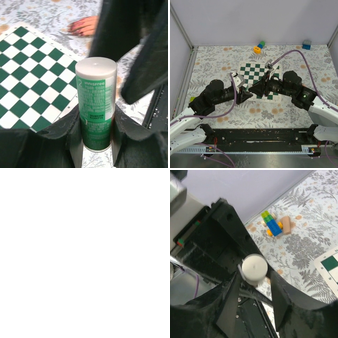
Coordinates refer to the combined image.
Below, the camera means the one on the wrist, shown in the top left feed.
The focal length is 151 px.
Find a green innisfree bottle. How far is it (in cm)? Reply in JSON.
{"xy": [95, 94], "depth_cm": 8.0}
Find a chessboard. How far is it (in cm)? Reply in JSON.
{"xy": [10, 80], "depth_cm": 41.3}
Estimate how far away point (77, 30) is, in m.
0.494
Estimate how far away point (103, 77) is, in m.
0.075
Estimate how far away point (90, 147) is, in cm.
11.0
